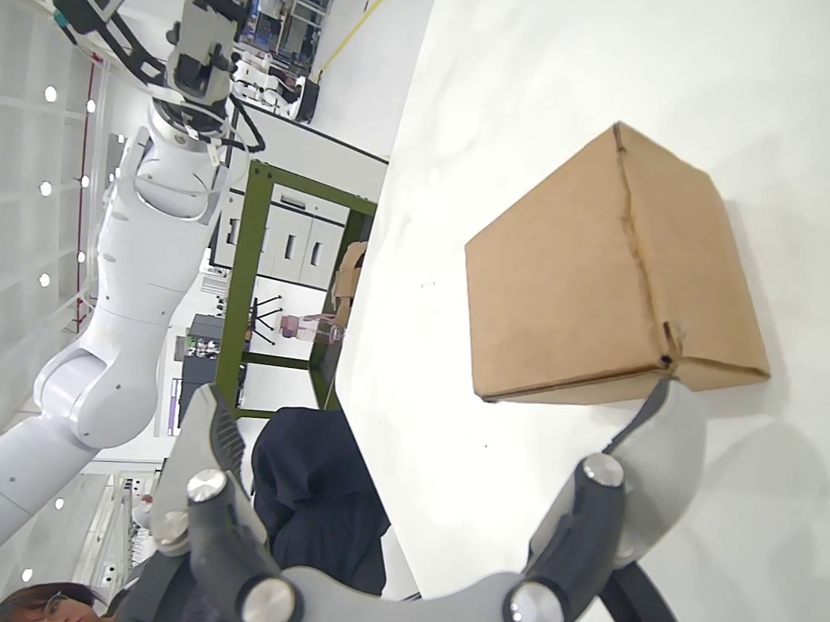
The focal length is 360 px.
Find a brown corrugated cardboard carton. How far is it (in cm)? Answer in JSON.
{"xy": [609, 283], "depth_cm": 10.7}
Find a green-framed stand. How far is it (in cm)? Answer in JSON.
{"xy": [235, 354], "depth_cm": 83.9}
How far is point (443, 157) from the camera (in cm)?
36.4
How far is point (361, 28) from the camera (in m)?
2.86
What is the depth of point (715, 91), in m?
0.15
